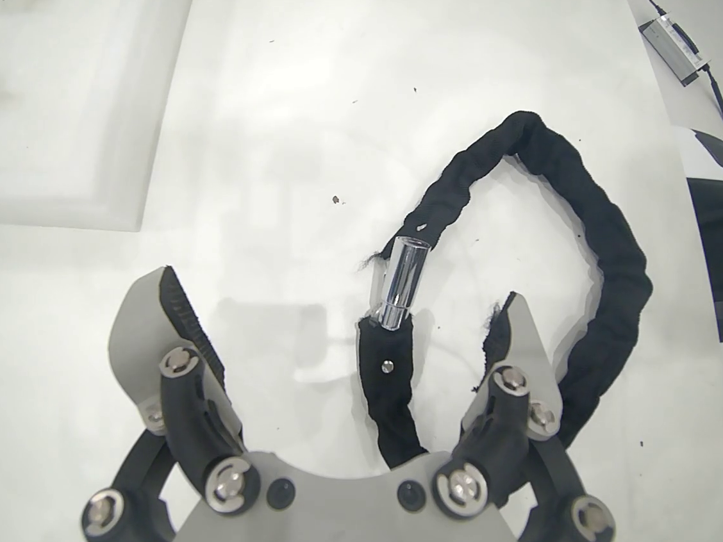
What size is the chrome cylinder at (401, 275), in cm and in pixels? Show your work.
Actual size ≈ 4.9 cm
Edges: (384, 327), (414, 238)
Size in the image = √((414 − 384)² + (327 − 238)²) = 94 px
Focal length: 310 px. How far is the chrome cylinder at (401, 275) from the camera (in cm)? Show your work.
Depth = focal length × actual size ÷ size in the image = 310 × 4.9 ÷ 94 = 16.2 cm
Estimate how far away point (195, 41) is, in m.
0.21
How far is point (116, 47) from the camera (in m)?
0.16
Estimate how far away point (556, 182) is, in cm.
20.8
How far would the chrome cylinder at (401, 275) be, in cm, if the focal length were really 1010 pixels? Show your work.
Depth = focal length × actual size ÷ size in the image = 1010 × 4.9 ÷ 94 = 52.6 cm
